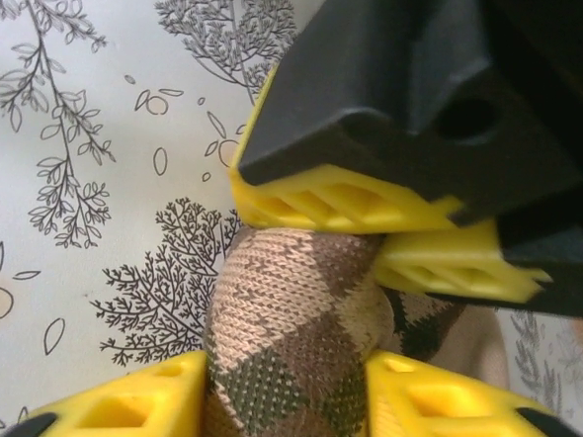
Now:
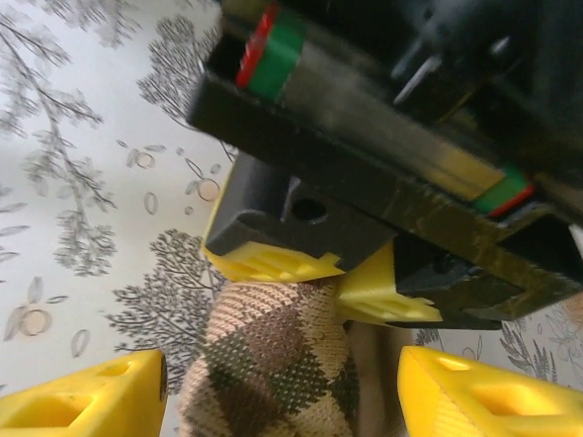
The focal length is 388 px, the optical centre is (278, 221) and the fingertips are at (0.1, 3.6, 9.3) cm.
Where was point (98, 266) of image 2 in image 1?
[85, 235]
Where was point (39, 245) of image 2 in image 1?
[7, 199]
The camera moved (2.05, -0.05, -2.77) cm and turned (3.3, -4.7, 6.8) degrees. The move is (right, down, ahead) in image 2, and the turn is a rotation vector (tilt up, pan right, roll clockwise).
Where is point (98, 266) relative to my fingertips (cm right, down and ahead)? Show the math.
Same point in image 1: (85, 235)
Lens distortion: small
With the camera's turn undone = (85, 235) rotated by (-3.3, 4.7, -6.8) degrees = (126, 277)
Shift in x = 126 - 98 = 28 px
Pixels from centre = 126 - 278 = -152 px
Depth = (focal length * move right - pixels from centre * move ahead) / shift = (388 * 2.05 - (-152) * (-2.77)) / 28 = (795.4 - 421.04) / 28 = 374.36 / 28 = 13.4 cm
Right of the camera = (x - centre x) * depth / focal length = (98 - 278) * 13.4 / 388 = -6.2 cm
Down from the camera = (y - centre y) * depth / focal length = (266 - 221) * 13.4 / 388 = 1.6 cm
From the fingertips = (right, down, depth) - fingertips = (-6.2, 1.6, 13.4) - (0.1, 3.6, 9.3) = (-6.3, -2.0, 4.1) cm
If I closed now, would that point be between the fingertips? no
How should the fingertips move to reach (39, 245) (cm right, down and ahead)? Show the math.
Same point in image 1: (7, 199)
Lens distortion: small
With the camera's turn undone = (7, 199) rotated by (-3.3, 4.7, -6.8) degrees = (52, 251)
Shift in x = 52 - 39 = 13 px
Pixels from centre = 52 - 278 = -226 px
Depth = (focal length * move right - pixels from centre * move ahead) / shift = (388 * 2.05 - (-226) * (-2.77)) / 13 = (795.4 - 626.02) / 13 = 169.38 / 13 = 13.0 cm
Right of the camera = (x - centre x) * depth / focal length = (39 - 278) * 13.0 / 388 = -8.0 cm
Down from the camera = (y - centre y) * depth / focal length = (245 - 221) * 13.0 / 388 = 0.8 cm
From the fingertips = (right, down, depth) - fingertips = (-8.0, 0.8, 13.0) - (0.1, 3.6, 9.3) = (-8.1, -2.8, 3.7) cm
If I closed now, would that point be between the fingertips? no
